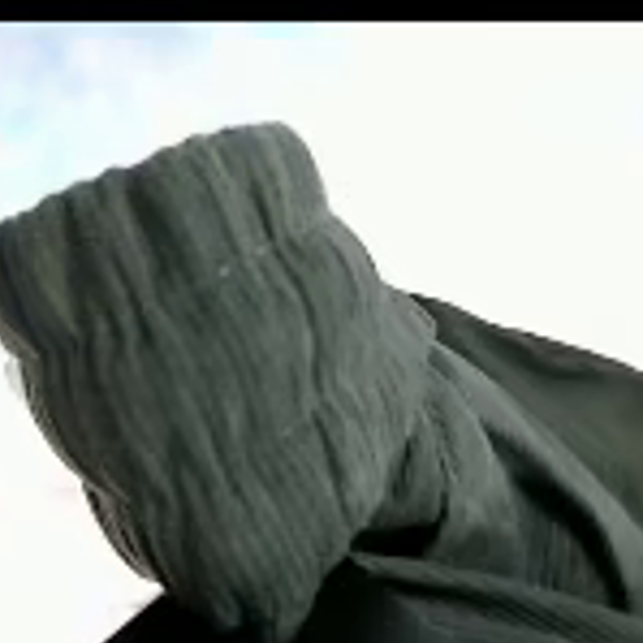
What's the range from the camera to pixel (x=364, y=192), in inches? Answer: 21.5 inches
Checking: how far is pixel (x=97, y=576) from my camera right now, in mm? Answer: 435 millimeters
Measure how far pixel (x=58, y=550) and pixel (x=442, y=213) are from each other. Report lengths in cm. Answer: 26.1 centimeters
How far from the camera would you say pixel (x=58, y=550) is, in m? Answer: 0.434 meters
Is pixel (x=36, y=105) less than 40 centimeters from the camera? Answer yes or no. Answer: no
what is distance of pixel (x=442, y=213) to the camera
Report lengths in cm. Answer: 55.1 centimeters
